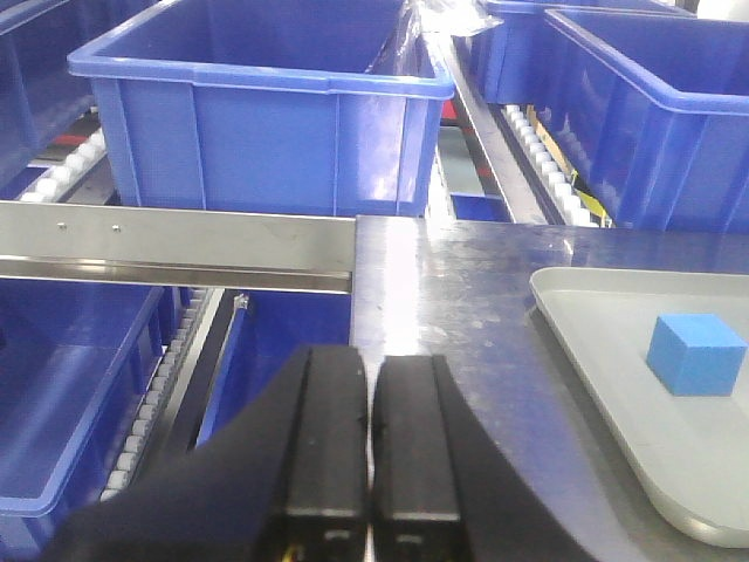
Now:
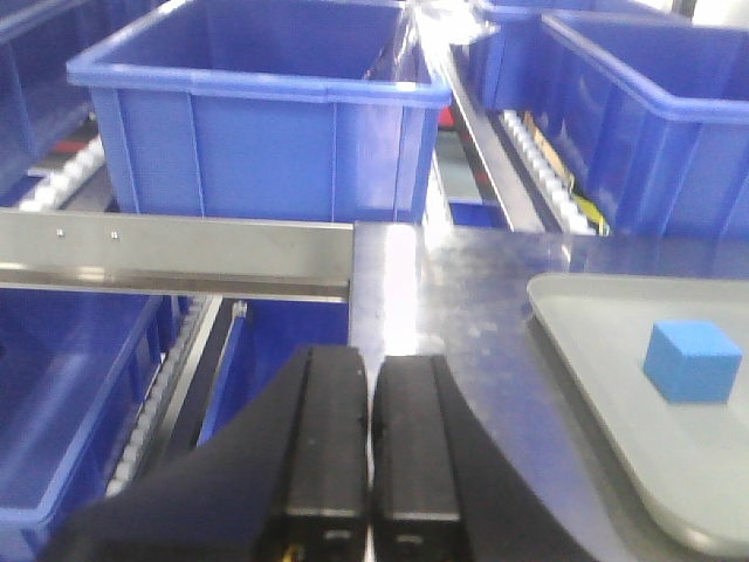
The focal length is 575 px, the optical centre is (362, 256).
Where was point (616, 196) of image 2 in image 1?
[619, 189]
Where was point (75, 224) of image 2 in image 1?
[76, 216]
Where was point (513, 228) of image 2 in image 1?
[515, 221]
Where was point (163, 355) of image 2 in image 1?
[164, 347]
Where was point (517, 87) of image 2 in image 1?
[520, 80]
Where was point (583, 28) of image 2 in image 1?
[586, 22]
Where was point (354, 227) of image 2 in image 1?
[355, 220]
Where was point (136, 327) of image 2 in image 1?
[137, 319]
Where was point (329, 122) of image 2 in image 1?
[331, 115]
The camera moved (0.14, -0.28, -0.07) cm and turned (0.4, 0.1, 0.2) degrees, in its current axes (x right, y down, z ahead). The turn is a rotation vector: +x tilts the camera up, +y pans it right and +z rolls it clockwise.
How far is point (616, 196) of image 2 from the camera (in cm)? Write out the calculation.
Same point in image 1: (619, 189)
Lens distortion: small
Corrected for the turn = (619, 189) rotated by (-0.4, -0.1, -0.2) degrees = (617, 192)
Disparity in y = 192 − 196 = -4 px, too small to triangulate
Estimated depth ≈ 64.6 cm
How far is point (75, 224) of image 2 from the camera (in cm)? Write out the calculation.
Same point in image 1: (76, 216)
Lens distortion: small
Corrected for the turn = (76, 216) rotated by (-0.4, -0.1, -0.2) degrees = (75, 221)
Disparity in y = 221 − 224 = -3 px, too small to triangulate
Estimated depth ≈ 58.9 cm
